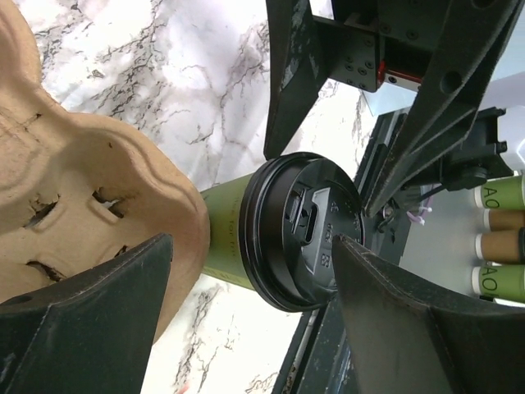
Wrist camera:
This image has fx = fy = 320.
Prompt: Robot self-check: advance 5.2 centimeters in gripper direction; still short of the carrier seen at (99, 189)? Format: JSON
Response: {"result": false}

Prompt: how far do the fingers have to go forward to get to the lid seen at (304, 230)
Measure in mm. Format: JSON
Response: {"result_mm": 11}

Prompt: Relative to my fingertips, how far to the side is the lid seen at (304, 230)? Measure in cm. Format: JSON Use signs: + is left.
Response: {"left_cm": -2.6}

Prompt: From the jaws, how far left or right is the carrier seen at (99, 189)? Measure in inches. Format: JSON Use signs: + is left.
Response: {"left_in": 3.4}

